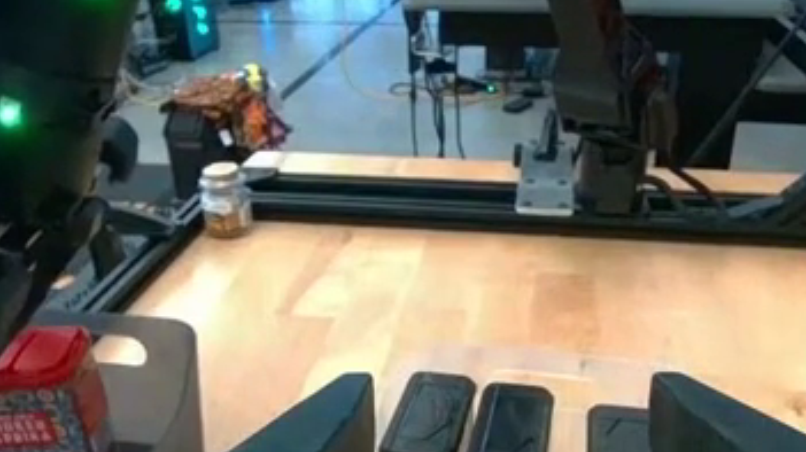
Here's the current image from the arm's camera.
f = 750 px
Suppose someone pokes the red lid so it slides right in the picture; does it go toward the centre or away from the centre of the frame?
toward the centre
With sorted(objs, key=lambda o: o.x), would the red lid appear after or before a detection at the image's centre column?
before
